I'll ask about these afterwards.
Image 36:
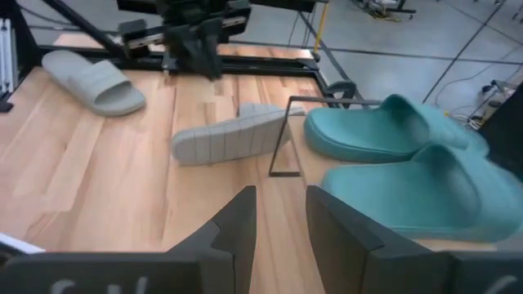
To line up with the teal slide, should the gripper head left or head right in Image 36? right
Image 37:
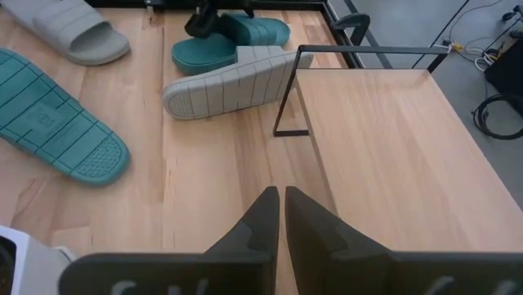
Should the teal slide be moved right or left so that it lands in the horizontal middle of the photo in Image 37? right
